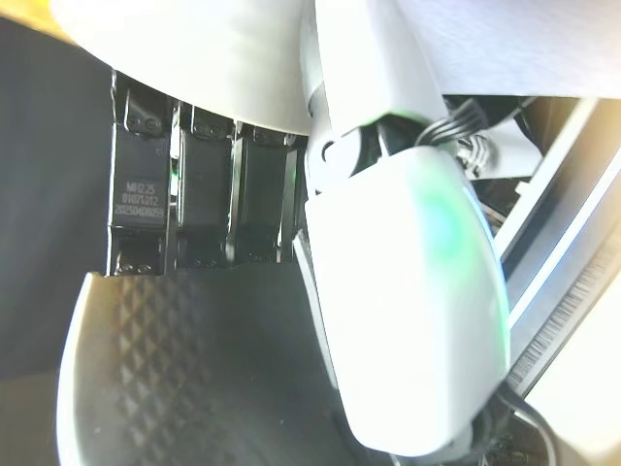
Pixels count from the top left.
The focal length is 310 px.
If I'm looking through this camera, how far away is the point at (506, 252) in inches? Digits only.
19.6
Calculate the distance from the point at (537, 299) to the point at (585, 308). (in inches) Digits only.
2.3
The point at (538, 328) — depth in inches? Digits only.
16.6
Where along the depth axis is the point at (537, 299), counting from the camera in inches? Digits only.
17.1
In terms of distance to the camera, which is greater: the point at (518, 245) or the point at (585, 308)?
point at (518, 245)
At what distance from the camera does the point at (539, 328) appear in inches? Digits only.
16.6
